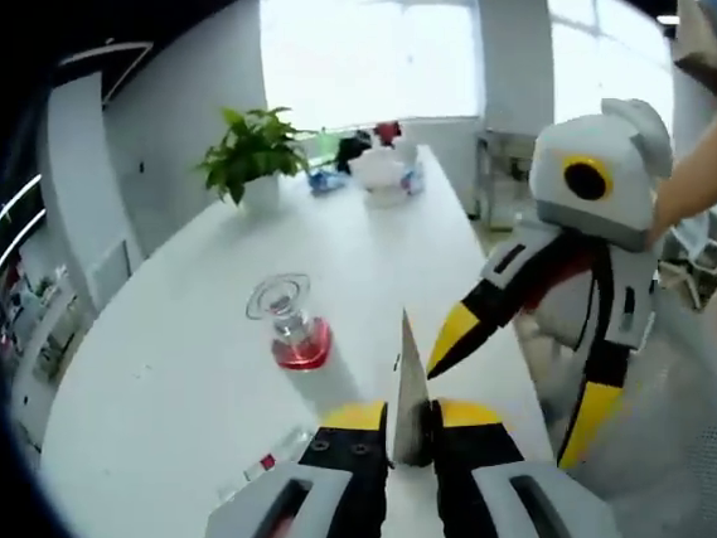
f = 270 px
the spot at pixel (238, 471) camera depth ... 0.201 metres
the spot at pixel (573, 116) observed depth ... 1.413 metres
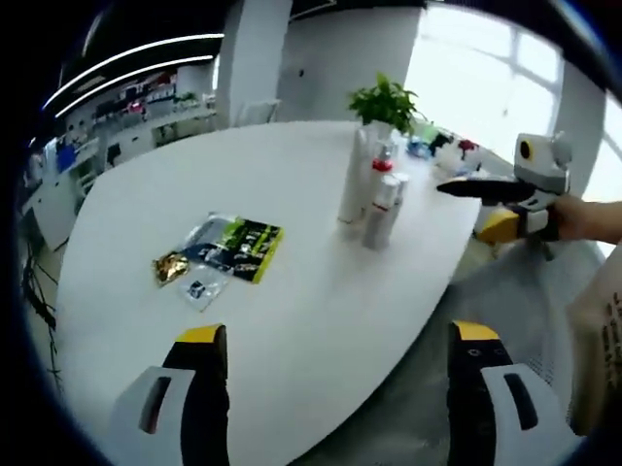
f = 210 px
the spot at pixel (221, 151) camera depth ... 0.615 metres
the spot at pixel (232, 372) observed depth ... 0.165 metres
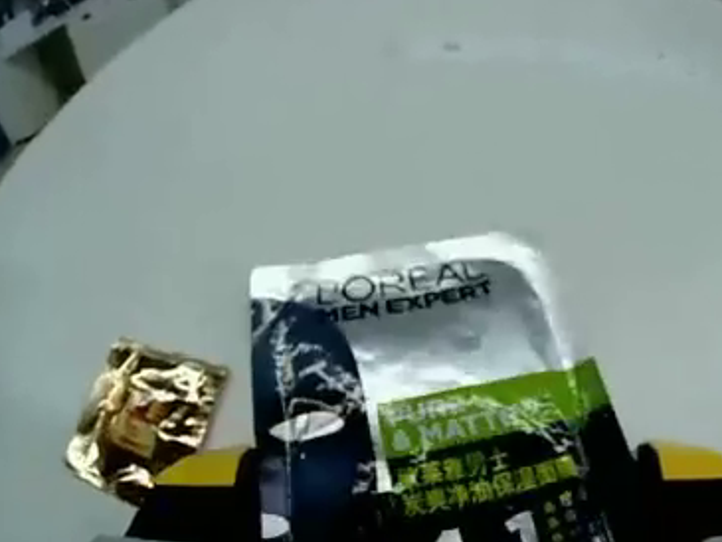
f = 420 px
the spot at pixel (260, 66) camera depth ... 0.338 metres
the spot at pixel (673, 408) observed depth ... 0.111 metres
